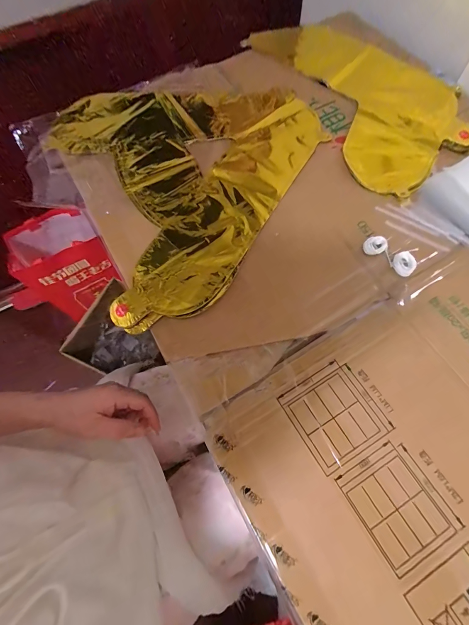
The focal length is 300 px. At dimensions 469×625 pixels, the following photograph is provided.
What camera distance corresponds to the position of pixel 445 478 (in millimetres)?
274

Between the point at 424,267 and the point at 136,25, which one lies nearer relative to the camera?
the point at 424,267

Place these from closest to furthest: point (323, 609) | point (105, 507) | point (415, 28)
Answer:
point (323, 609) < point (105, 507) < point (415, 28)

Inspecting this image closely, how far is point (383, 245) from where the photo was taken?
0.36 metres

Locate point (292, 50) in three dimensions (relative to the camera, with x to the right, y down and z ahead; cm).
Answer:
(11.4, -51.3, 59.4)

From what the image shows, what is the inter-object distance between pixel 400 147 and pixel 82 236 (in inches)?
35.54

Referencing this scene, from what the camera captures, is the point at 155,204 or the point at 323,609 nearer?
the point at 323,609

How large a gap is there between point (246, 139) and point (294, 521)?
0.46 metres

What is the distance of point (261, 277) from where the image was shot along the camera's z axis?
0.35 metres

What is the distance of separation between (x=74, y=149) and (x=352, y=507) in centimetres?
57.7

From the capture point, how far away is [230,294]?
346mm

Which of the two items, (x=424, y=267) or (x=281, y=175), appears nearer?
(x=424, y=267)

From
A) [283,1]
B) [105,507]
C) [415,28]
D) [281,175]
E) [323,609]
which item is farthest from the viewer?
[283,1]

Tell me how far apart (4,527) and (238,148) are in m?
0.47

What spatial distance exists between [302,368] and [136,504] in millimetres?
255

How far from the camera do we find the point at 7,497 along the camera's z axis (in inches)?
9.79

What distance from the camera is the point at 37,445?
349 mm

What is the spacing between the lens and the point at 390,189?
39.8cm

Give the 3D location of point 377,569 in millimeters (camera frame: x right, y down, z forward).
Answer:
(119, 213, 253)

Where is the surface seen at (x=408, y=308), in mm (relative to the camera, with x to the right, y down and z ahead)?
(191, -5, 334)

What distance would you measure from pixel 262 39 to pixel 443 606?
81.0 cm

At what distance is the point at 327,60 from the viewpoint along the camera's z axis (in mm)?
588

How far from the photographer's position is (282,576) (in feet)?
0.84
